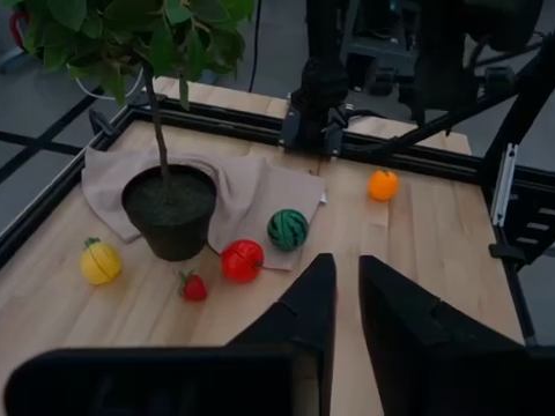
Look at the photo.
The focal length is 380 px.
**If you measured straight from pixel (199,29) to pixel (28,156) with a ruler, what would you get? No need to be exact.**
~198 centimetres

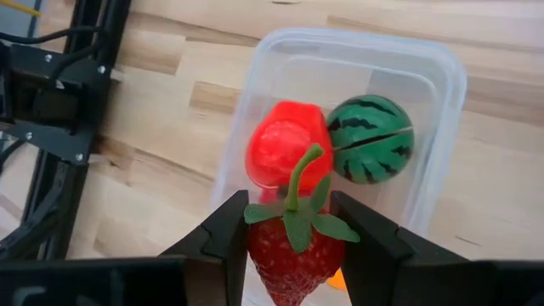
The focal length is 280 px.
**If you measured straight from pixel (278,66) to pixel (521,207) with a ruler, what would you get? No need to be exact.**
~19 centimetres

